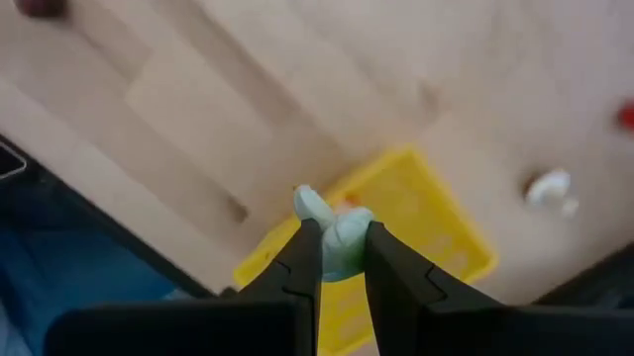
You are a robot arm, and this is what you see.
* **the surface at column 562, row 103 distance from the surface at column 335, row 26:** 174 millimeters.
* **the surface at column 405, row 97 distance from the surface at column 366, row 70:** 35 millimeters.
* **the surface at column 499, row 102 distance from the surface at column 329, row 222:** 193 millimeters.
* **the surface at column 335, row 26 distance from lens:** 217 millimeters.
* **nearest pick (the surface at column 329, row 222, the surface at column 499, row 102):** The surface at column 329, row 222.
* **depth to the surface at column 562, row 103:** 233 millimeters.
